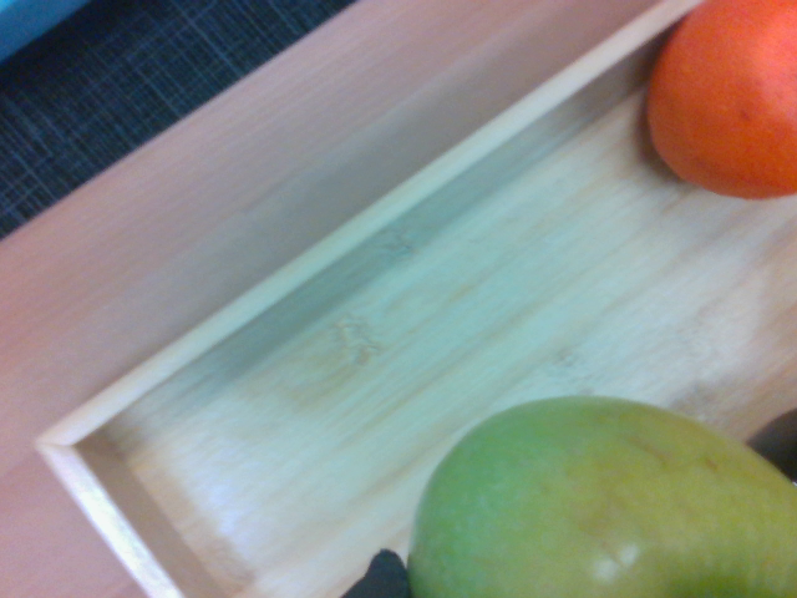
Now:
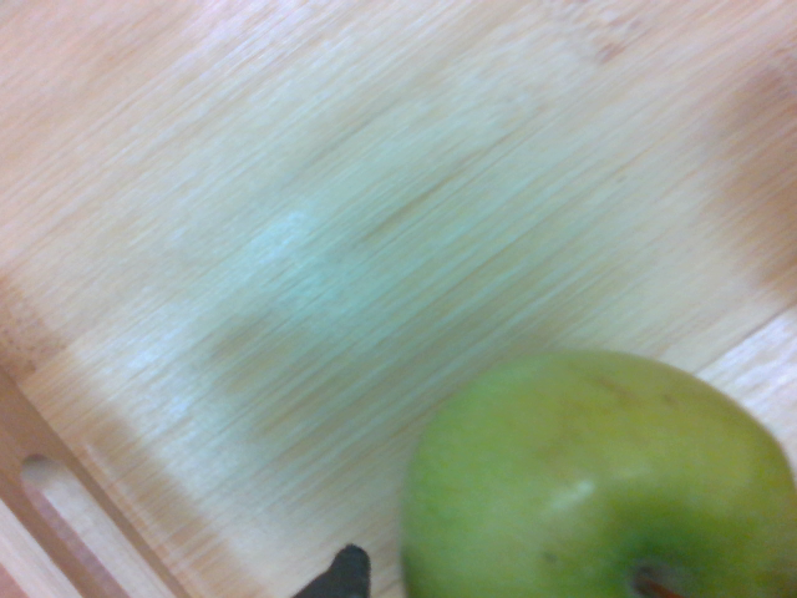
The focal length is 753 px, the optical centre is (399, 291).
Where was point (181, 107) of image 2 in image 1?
[342, 448]
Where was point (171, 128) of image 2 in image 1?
[335, 460]
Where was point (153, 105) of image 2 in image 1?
[325, 447]
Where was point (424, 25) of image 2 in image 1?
[484, 397]
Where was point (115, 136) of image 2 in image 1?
[301, 466]
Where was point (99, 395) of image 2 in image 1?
out of view
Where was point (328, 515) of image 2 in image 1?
out of view
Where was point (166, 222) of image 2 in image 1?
[330, 516]
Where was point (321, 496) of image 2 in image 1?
out of view
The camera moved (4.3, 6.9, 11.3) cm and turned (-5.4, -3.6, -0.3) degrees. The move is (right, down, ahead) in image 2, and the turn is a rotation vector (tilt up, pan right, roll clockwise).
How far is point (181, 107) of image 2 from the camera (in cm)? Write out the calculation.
In image 1: (342, 448)
Lens distortion: small
Corrected for the turn = (342, 448) rotated by (5.4, 3.6, 0.3) degrees = (389, 375)
Disparity in y = 375 − 107 = 268 px
Pixels from centre = 375 − 291 = 84 px
Depth = (focal length × move down − pixels from centre × move ahead) ÷ disparity = (753 × 6.9 − 84 × 11.3) ÷ 268 = (5195.7 − 949.2) ÷ 268 = 4246.5 ÷ 268 = 15.8 cm
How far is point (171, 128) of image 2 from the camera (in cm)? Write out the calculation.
In image 1: (335, 460)
Lens distortion: small
Corrected for the turn = (335, 460) rotated by (5.4, 3.6, 0.3) degrees = (382, 386)
Disparity in y = 386 − 128 = 258 px
Pixels from centre = 386 − 291 = 95 px
Depth = (focal length × move down − pixels from centre × move ahead) ÷ disparity = (753 × 6.9 − 95 × 11.3) ÷ 258 = (5195.7 − 1073.5) ÷ 258 = 4122.2 ÷ 258 = 16.0 cm
